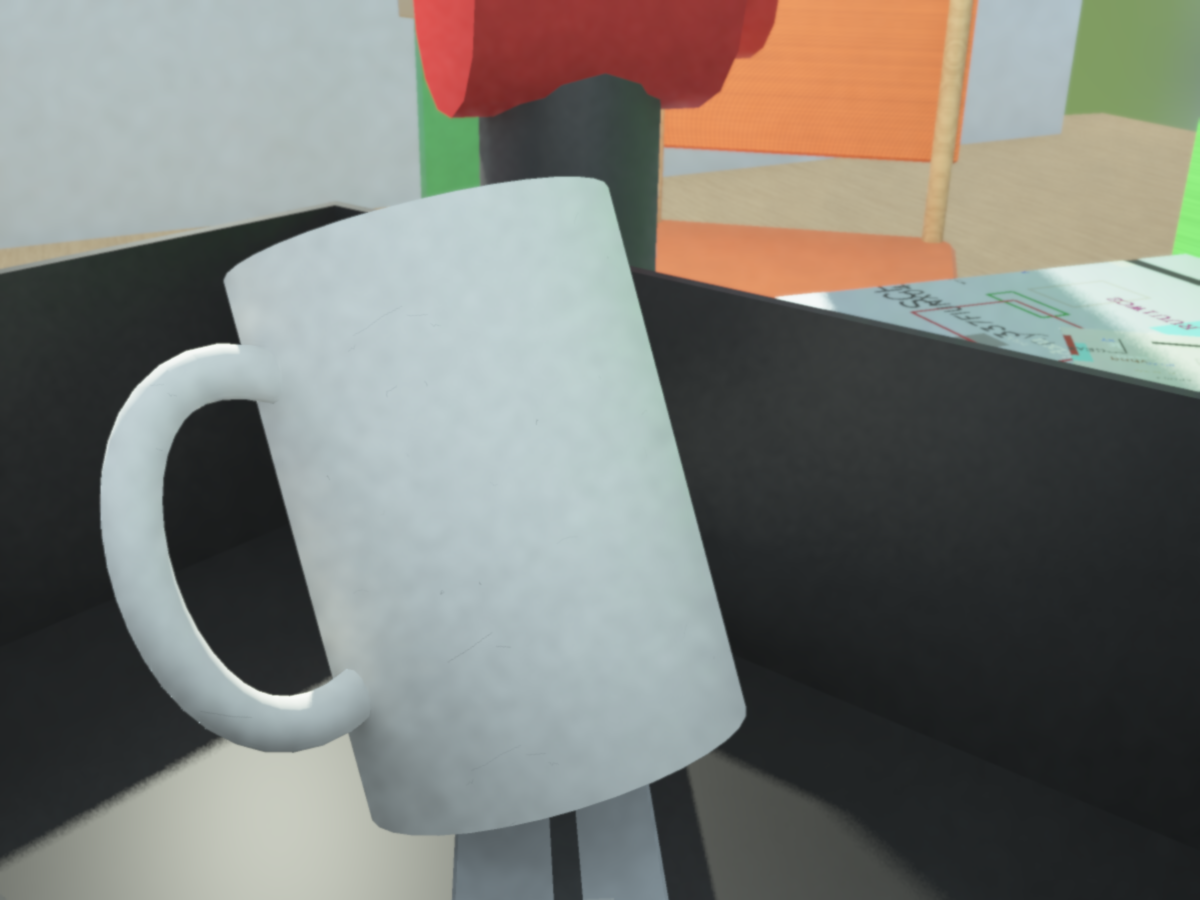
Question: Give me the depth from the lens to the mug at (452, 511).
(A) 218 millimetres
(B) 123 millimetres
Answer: (A)

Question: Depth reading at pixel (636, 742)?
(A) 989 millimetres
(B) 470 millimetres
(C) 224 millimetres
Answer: (C)

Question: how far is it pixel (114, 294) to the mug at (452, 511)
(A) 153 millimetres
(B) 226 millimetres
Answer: (B)

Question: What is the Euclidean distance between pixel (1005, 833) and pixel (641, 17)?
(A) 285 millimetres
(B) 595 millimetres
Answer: (A)

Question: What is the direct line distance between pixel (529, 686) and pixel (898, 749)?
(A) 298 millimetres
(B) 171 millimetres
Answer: (B)

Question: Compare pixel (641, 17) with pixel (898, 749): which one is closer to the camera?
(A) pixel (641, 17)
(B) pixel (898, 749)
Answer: (B)

